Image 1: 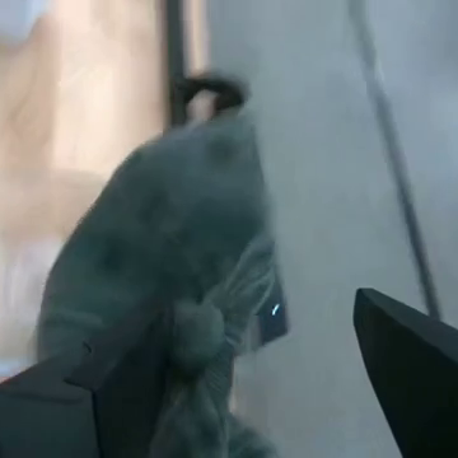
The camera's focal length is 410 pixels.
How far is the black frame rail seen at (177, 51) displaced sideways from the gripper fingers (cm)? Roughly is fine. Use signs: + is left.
6
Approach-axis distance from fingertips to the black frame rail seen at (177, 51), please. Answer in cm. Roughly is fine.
34
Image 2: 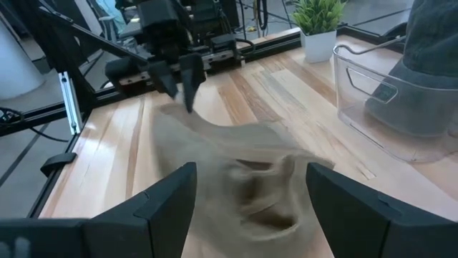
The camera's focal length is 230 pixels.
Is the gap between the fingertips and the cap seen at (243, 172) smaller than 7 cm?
No
